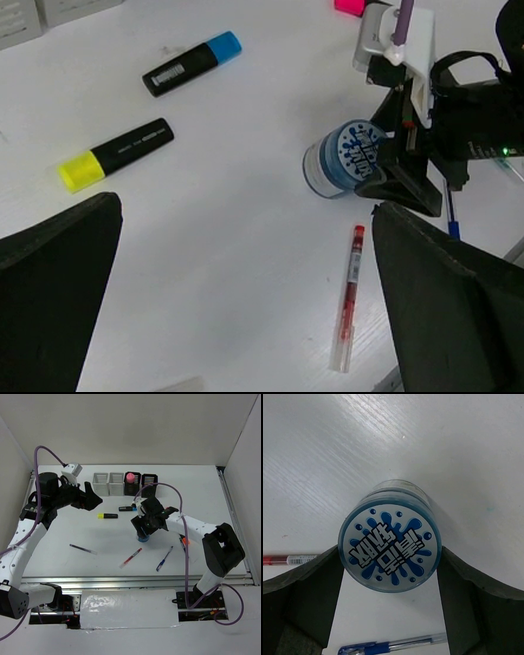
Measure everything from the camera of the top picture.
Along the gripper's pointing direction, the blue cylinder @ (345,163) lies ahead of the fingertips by 7.1 inches.
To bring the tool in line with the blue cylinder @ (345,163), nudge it right.
